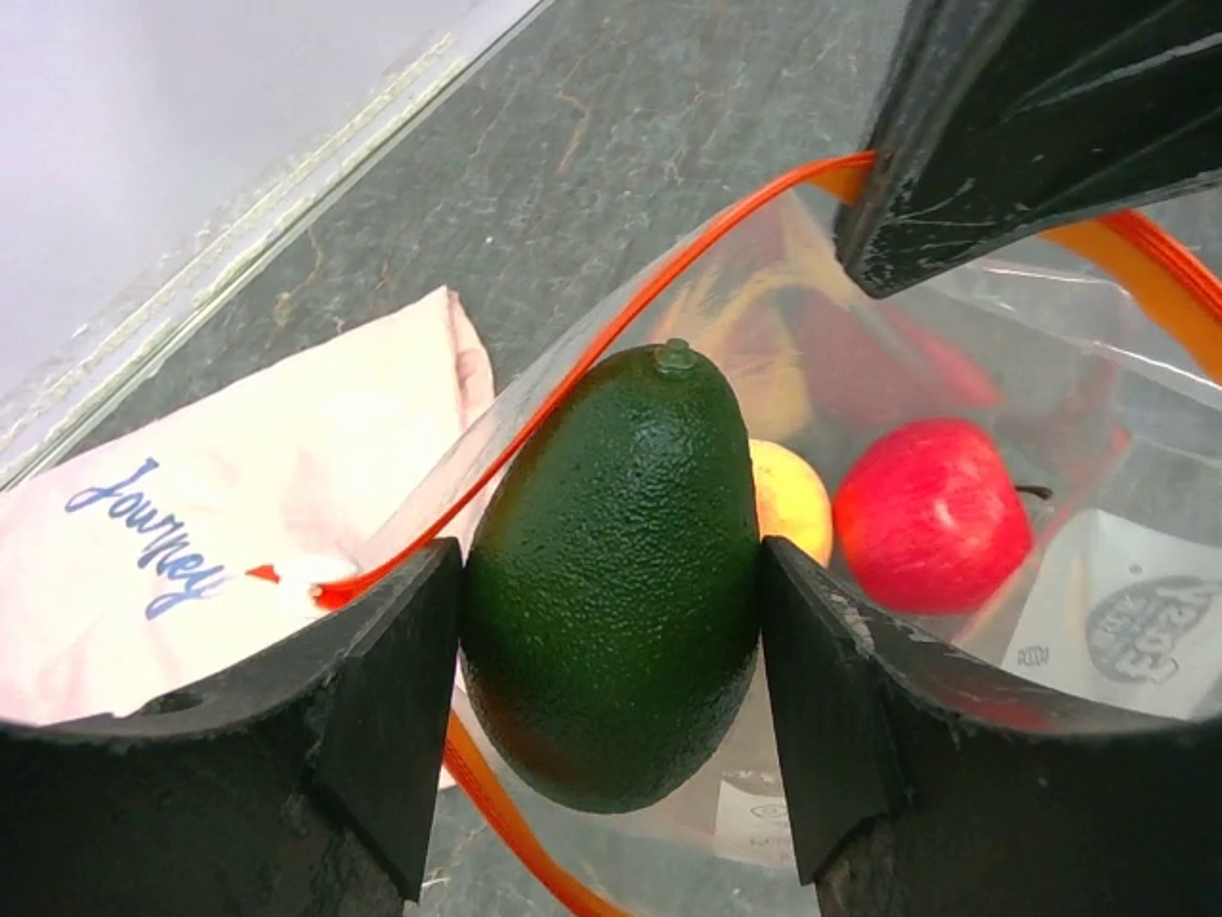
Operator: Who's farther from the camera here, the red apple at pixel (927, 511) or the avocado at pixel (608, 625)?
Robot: Looks like the red apple.
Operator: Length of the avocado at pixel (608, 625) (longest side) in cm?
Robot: It's 8 centimetres long.
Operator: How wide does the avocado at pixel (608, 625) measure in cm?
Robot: I'd estimate 5 centimetres.
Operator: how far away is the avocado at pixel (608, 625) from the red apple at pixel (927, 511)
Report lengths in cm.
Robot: It comes to 19 centimetres.
